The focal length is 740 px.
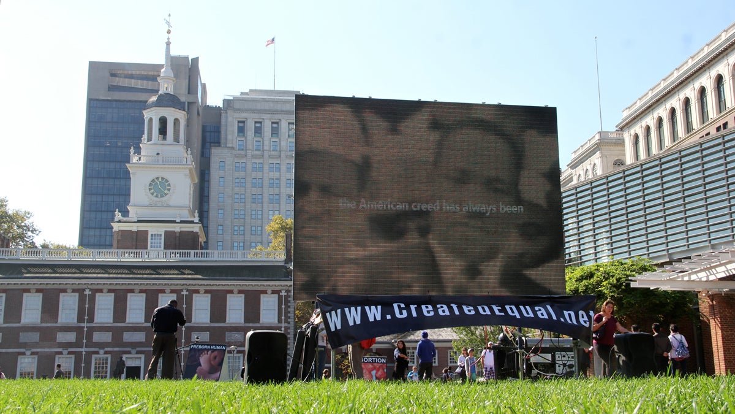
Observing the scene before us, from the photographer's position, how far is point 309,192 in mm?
18203

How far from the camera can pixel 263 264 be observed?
48594 mm

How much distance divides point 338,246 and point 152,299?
29.9 metres

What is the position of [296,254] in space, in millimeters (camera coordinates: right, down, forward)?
(-1707, 1143, 17672)

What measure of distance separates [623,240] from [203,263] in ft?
85.8

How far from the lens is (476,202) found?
62.1 ft

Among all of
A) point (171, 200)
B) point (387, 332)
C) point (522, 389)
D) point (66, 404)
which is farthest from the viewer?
point (171, 200)

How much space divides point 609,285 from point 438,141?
19.5 m

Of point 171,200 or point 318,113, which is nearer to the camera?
point 318,113

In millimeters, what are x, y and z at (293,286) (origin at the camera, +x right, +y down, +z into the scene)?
(-1755, 1893, 17562)

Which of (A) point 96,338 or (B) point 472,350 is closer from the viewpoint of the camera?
(B) point 472,350

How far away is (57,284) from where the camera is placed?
4416cm

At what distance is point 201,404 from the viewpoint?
13.4ft

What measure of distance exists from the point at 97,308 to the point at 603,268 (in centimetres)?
2923

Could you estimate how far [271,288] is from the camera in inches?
1805

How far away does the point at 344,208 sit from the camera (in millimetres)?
18188

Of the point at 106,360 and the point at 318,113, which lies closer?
the point at 318,113

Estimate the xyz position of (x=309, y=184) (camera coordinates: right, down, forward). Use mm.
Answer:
(-1447, -560, 18266)

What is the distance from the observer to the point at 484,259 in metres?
18.6

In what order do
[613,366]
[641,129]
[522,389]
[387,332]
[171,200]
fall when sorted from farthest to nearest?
[641,129], [171,200], [387,332], [613,366], [522,389]

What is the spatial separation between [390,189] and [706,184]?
77.2 feet

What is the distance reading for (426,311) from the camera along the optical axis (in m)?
16.2

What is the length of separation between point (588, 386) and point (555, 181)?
13720 millimetres
